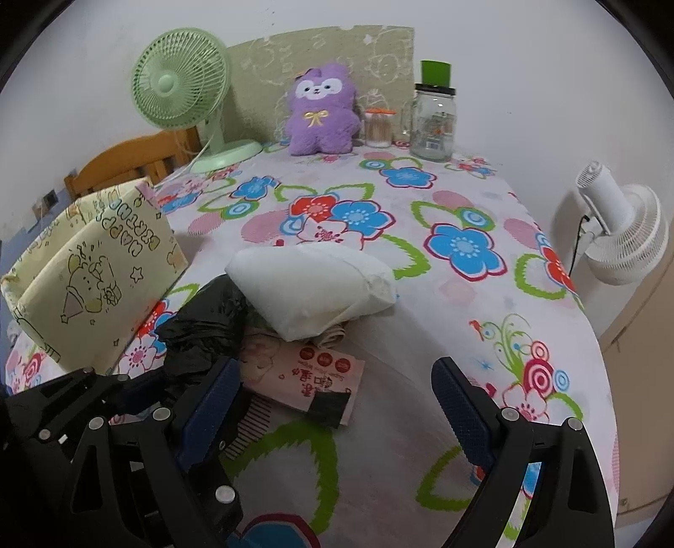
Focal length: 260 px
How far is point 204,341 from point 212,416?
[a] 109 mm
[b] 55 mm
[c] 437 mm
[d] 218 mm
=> b
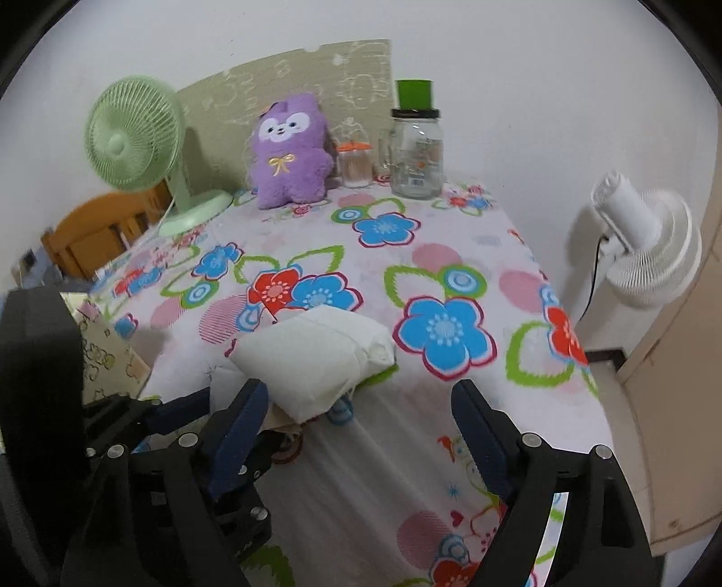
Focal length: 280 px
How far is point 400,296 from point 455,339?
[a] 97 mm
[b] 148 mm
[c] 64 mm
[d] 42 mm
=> c
